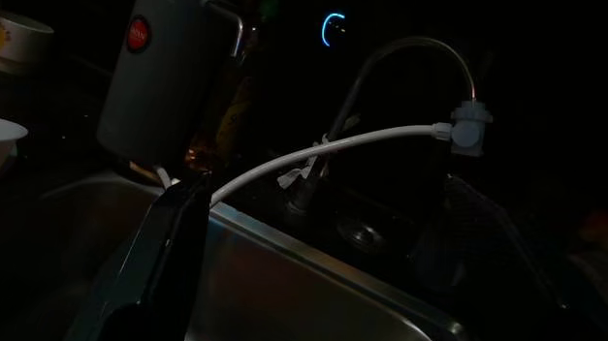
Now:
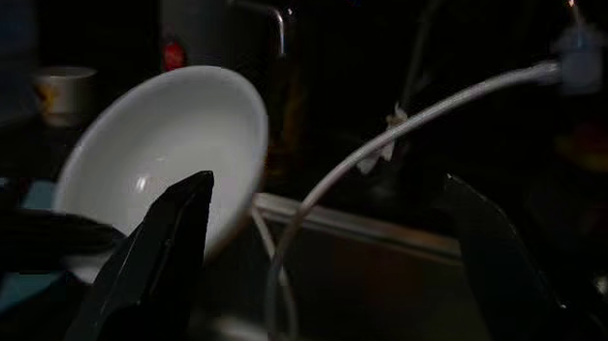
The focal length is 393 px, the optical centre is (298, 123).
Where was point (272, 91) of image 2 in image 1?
[218, 92]
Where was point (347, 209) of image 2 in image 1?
[257, 216]
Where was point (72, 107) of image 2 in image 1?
[20, 56]
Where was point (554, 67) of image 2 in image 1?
[448, 128]
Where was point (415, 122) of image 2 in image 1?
[332, 146]
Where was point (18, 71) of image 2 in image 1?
out of view
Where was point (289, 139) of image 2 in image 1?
[222, 140]
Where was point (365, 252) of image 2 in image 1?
[263, 258]
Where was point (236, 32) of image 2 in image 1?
[201, 30]
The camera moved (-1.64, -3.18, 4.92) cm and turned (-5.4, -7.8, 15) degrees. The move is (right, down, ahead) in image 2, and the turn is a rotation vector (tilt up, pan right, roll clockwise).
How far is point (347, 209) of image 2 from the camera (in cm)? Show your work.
Same point in image 1: (257, 216)
Lens distortion: small
Corrected for the turn = (257, 216) rotated by (5.4, 7.8, -15) degrees = (331, 178)
Shift in y = 178 − 209 = -31 px
Pixels from centre = 178 − 123 = 55 px
Depth = (focal length × move down − pixels from centre × move ahead) ÷ shift = (393 × (-3.18) − 55 × 4.92) ÷ (-31) = (-1249.74 − 270.6) ÷ (-31) = -1520.34 ÷ (-31) = 49.0 cm
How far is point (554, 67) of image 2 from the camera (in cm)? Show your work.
Same point in image 1: (448, 128)
Lens distortion: small
Corrected for the turn = (448, 128) rotated by (5.4, 7.8, -15) degrees = (505, 41)
Shift in x = 505 − 554 = -49 px
Pixels from centre = 505 − 298 = 207 px
Depth = (focal length × move right − pixels from centre × move ahead) ÷ shift = (393 × (-1.64) − 207 × 4.92) ÷ (-49) = (-644.52 − 1018.44) ÷ (-49) = -1662.96 ÷ (-49) = 33.9 cm
